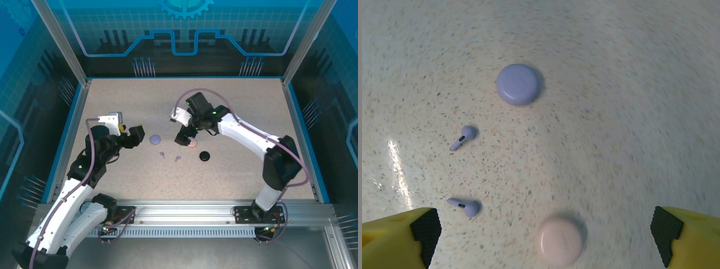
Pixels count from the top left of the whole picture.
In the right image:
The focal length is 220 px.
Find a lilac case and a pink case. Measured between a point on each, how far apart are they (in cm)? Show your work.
Lilac case: at (519, 84), depth ≈ 24.7 cm
Pink case: at (560, 241), depth ≈ 21.7 cm
Difference in the image plane ≈ 16.9 cm
Depth difference = 24.7 - 21.7 = 3.0 cm
Distance = sqrt(difference in the image plane^2 + depth difference^2) = sqrt(16.9^2 + 3.0^2) = 17.2 cm
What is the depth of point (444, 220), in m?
0.229
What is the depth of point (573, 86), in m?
0.273
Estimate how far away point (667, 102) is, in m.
0.279
